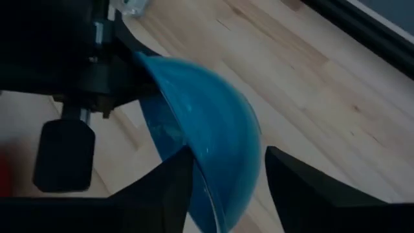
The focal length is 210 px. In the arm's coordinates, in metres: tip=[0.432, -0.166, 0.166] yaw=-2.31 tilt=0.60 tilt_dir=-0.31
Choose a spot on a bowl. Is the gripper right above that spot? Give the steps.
Bowl: at (207, 129)
Where the gripper would land: (229, 153)
Offset right in the image ≈ -0.010 m
Offset up in the image ≈ 0.011 m
Image right, in the arm's axes = (cos(yaw), sin(yaw)) = (cos(-2.31), sin(-2.31)) = (-0.674, -0.739)
Image up, in the arm's axes = (-sin(yaw), cos(yaw)) = (0.739, -0.674)
Move = offset right · image right + offset up · image up = -0.010 · (-0.674, -0.739) + 0.011 · (0.739, -0.674) = (0.015, 0.000) m
Goal = tip + move = (0.432, -0.166) + (0.015, 0.000) = (0.447, -0.166) m
Distance to move = √(0.015² + 0.000²) = 0.015 m
Lined up (within 0.02 m)? 0.015 < 0.02, so yes
